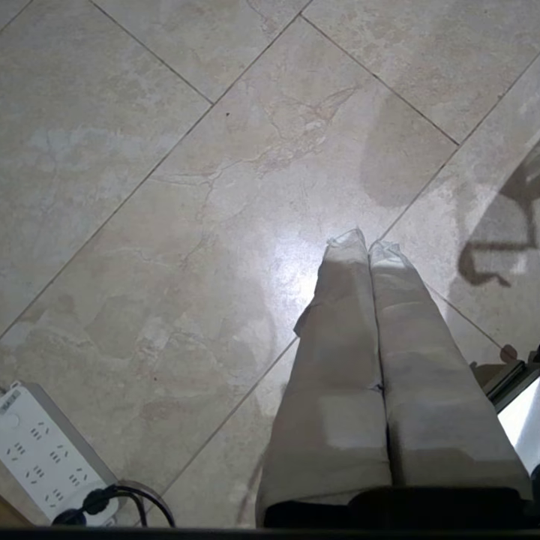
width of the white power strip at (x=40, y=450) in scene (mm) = 106
